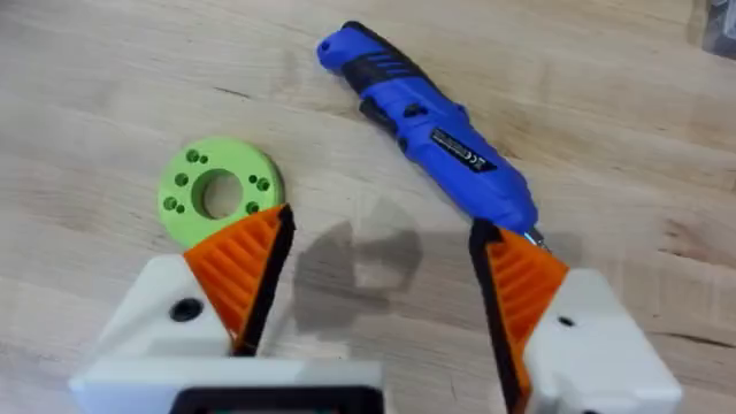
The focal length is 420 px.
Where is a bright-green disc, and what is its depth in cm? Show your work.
Location: (219, 155)
Endpoints: (159, 210), (268, 157)
Apparent span = sqrt((268 - 159)^2 + (210 - 157)^2) = 121 px
Actual span: about 8.8 cm
Distance = focal length * actual span / apparent span = 420 * 8.8 / 121 = 30.5 cm
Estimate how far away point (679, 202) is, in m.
0.325
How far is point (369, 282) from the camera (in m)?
0.317
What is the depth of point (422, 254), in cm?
32.0
